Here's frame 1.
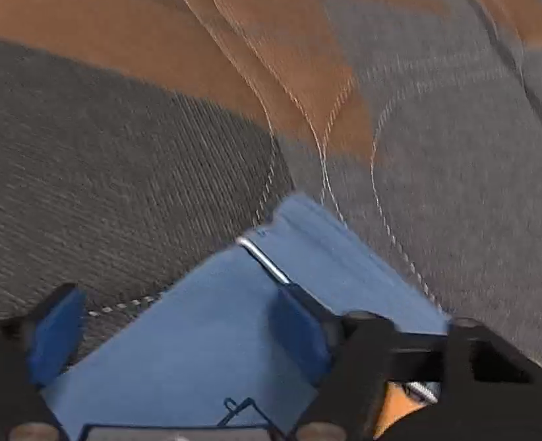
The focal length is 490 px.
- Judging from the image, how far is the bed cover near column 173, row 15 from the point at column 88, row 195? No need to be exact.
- ~14 cm
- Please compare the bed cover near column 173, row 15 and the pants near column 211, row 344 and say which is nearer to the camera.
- I'd say the pants.
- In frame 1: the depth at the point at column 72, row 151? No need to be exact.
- Approximately 20 cm.
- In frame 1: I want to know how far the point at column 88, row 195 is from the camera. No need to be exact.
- Estimated at 19 cm.
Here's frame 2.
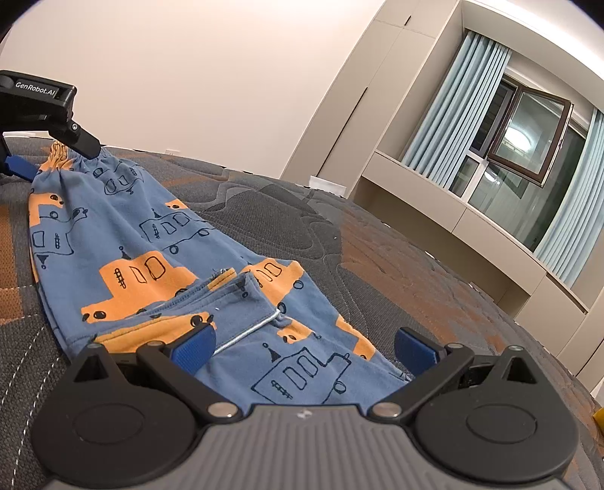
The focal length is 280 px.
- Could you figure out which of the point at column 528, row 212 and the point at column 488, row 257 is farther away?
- That's the point at column 528, row 212.
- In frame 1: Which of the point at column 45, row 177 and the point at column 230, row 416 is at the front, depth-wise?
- Looks like the point at column 230, row 416.
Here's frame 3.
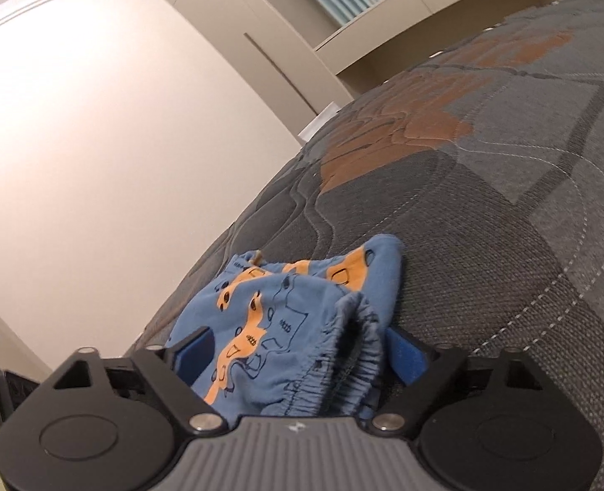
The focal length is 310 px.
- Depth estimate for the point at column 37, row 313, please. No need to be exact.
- 100 cm from the camera.
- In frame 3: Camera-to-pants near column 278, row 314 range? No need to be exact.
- Roughly 17 cm.
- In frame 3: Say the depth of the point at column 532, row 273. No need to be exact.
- 13 cm.
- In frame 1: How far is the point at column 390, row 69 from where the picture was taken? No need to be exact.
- About 28 cm from the camera.
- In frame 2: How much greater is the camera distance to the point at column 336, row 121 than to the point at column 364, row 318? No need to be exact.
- About 154 cm.
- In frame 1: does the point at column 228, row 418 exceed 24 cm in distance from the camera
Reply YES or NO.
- NO
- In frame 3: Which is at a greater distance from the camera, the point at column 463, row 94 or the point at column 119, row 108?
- Probably the point at column 119, row 108.
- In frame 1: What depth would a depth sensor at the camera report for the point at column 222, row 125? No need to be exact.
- Close to 22 cm.
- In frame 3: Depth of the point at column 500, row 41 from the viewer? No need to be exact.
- About 53 cm.
